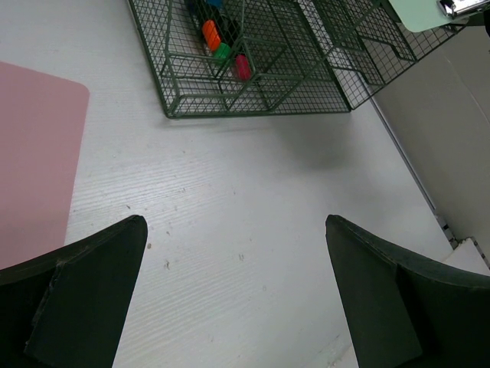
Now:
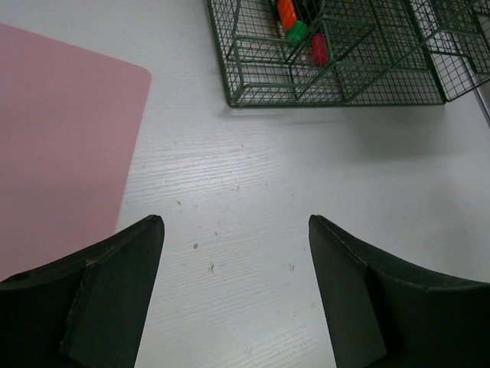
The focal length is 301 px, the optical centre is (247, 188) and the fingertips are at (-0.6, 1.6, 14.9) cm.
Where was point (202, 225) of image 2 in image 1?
[153, 226]
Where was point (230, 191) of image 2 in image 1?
[176, 193]
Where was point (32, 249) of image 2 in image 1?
out of view
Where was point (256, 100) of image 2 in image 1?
[192, 110]
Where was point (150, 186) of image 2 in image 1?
[98, 194]
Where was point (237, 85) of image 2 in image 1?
[173, 98]
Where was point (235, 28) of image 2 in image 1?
[166, 49]
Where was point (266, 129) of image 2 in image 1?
[203, 136]
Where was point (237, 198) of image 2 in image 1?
[184, 199]
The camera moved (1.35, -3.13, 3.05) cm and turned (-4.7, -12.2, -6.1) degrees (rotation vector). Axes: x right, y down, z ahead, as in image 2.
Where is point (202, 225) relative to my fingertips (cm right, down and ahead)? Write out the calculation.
Same point in image 1: (153, 226)
Lens distortion: small
Corrected for the turn = (153, 226) rotated by (4.7, 12.2, 6.1) degrees = (218, 194)
Shift in y = 194 − 225 = -31 px
Pixels from centre = 194 − 188 = 6 px
Depth = (focal length × move down − pixels from centre × move ahead) ÷ shift = (301 × (-3.13) − 6 × 3.05) ÷ (-31) = (-942.13 − 18.3) ÷ (-31) = -960.43 ÷ (-31) = 31.0 cm
Right of the camera = (x − centre x) × depth ÷ focal length = (202 − 247) × 31.0 ÷ 301 = -4.6 cm
Down from the camera = (y − centre y) × depth ÷ focal length = (225 − 188) × 31.0 ÷ 301 = 3.8 cm
Offset = (right, down, depth) − fingertips = (-4.6, 3.8, 31.0) − (-0.6, 1.6, 14.9) = (-4.0, 2.2, 16.1) cm
Between the fingers? no
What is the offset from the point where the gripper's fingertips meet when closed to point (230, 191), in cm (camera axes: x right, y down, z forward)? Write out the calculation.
Same point in image 1: (176, 193)
Lens distortion: small
Corrected for the turn = (176, 193) rotated by (4.7, 12.2, 6.1) degrees = (242, 164)
Shift in y = 164 − 191 = -27 px
Pixels from centre = 164 − 188 = -24 px
Depth = (focal length × move down − pixels from centre × move ahead) ÷ shift = (301 × (-3.13) − (-24) × 3.05) ÷ (-27) = (-942.13 − (-73.2)) ÷ (-27) = -868.93 ÷ (-27) = 32.2 cm
Right of the camera = (x − centre x) × depth ÷ focal length = (230 − 247) × 32.2 ÷ 301 = -1.8 cm
Down from the camera = (y − centre y) × depth ÷ focal length = (191 − 188) × 32.2 ÷ 301 = 0.3 cm
Offset = (right, down, depth) − fingertips = (-1.8, 0.3, 32.2) − (-0.6, 1.6, 14.9) = (-1.2, -1.3, 17.3) cm
Between the fingers? no
